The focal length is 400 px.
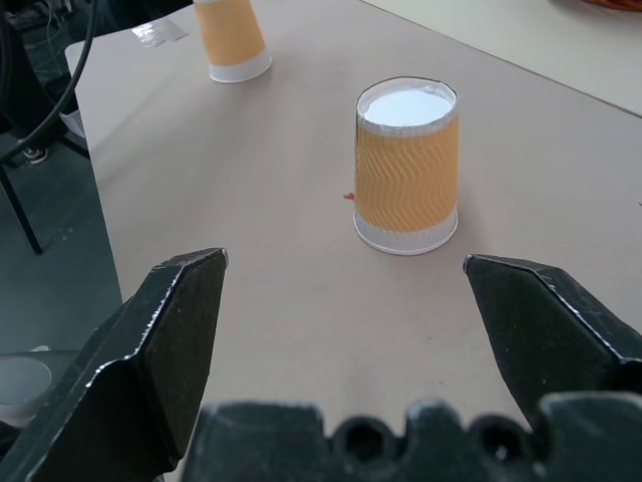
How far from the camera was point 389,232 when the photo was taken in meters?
0.24

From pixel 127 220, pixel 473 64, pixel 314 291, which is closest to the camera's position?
pixel 314 291

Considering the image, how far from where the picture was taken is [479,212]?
0.848 ft

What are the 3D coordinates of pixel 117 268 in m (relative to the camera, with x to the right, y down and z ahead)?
(-0.139, 0.022, 0.277)

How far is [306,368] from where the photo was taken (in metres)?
0.21

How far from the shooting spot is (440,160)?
20.4 centimetres

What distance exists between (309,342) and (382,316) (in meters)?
0.04

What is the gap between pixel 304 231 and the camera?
10.70 inches

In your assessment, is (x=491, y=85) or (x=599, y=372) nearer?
(x=599, y=372)

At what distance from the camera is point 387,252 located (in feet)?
0.81

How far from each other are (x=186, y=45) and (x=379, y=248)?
17.79 inches

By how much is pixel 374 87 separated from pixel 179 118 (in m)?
0.26

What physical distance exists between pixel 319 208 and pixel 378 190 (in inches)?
2.81

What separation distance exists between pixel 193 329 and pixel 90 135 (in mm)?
417

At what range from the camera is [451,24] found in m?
0.46

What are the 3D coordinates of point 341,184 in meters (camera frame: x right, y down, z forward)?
(0.018, -0.039, 0.298)

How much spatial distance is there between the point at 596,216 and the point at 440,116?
5.07 inches

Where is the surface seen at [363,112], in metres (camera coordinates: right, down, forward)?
(0.024, -0.064, 0.207)

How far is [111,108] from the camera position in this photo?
0.45 m

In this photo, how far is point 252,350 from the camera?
8.57 inches

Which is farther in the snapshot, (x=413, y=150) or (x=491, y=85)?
(x=491, y=85)

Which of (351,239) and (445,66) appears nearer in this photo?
(351,239)

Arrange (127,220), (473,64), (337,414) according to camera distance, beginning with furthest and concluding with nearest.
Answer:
(473,64) > (127,220) > (337,414)
